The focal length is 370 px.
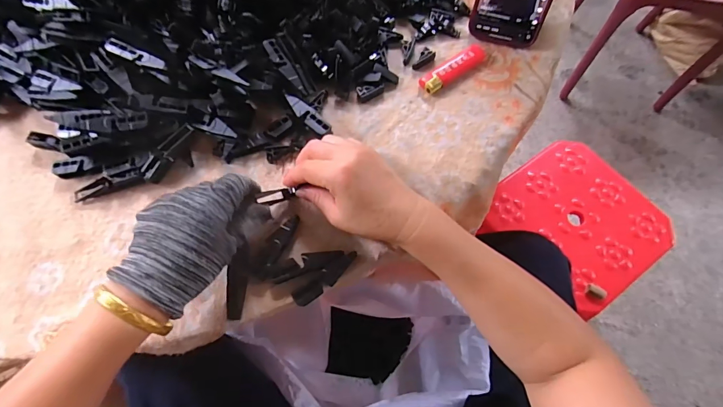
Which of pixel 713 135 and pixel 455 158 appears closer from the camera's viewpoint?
pixel 455 158

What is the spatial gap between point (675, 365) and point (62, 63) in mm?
1369

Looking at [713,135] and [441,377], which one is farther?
[713,135]

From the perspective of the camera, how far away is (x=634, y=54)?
1.11 m

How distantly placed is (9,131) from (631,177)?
1.30m

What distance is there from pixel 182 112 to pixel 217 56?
0.07 metres

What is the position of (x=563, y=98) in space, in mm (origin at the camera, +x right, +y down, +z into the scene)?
(610, -318, 1120)

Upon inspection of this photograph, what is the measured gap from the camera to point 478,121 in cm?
38.5

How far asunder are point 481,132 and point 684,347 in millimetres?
1013

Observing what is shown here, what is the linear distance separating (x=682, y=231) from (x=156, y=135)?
48.96 inches

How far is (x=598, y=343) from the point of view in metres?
0.32

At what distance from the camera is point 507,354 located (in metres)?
0.34

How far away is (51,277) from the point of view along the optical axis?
1.084 feet

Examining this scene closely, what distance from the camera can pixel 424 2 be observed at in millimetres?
427

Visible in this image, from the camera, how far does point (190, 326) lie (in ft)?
1.04

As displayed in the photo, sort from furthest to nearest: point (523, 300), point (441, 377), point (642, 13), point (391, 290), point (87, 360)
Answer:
point (642, 13) > point (441, 377) > point (391, 290) > point (523, 300) > point (87, 360)

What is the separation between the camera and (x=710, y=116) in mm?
997

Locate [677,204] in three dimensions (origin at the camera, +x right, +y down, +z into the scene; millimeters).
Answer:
(856, 2, 1006)

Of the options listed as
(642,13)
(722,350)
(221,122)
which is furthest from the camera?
(642,13)

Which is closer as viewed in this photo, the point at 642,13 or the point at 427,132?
the point at 427,132

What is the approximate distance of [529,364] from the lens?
12.82 inches

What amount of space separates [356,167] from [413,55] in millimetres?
182

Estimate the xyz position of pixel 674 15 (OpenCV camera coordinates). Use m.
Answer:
(0.858, -0.516, 1.017)
